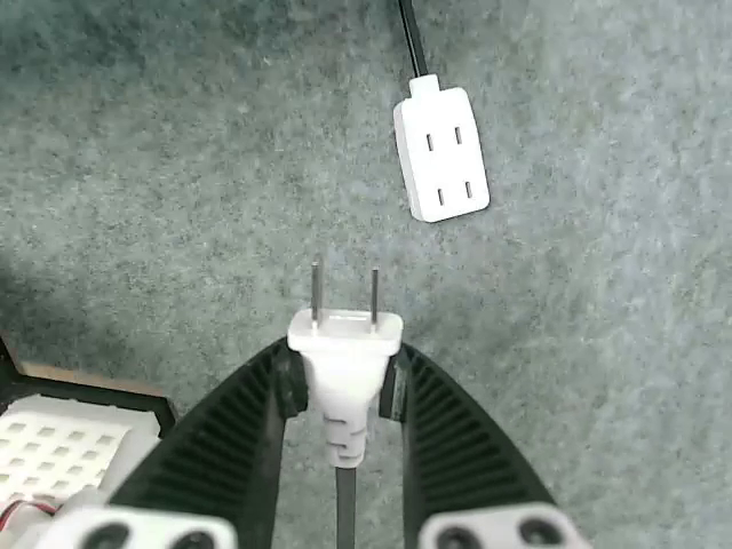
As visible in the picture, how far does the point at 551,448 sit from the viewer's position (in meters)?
0.275

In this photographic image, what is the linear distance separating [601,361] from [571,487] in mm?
73

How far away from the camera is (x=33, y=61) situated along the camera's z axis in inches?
7.58

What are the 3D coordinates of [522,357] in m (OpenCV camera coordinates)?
(0.081, 0.044, 0.261)

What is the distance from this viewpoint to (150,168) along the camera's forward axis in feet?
0.689

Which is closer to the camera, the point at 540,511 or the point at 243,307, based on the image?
the point at 540,511

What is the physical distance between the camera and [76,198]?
207 millimetres

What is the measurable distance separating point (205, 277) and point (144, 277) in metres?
0.024

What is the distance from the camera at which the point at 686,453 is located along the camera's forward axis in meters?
0.295

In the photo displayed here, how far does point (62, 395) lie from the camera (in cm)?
22.2

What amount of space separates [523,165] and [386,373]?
157 millimetres

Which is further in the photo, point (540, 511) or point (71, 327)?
point (71, 327)

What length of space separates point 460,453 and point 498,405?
0.183m

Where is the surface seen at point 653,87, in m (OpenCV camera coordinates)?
(0.137, -0.085, 0.244)

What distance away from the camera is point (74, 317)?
0.713 ft

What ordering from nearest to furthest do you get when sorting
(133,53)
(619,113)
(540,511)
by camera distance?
(540,511)
(133,53)
(619,113)

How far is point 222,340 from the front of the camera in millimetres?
231

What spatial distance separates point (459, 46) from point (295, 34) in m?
0.070

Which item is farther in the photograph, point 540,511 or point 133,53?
point 133,53

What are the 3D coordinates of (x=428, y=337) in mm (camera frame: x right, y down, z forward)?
(32, 33, 250)

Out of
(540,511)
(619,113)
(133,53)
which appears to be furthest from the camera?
(619,113)

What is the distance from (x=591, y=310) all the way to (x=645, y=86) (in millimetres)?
109

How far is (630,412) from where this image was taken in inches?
11.04
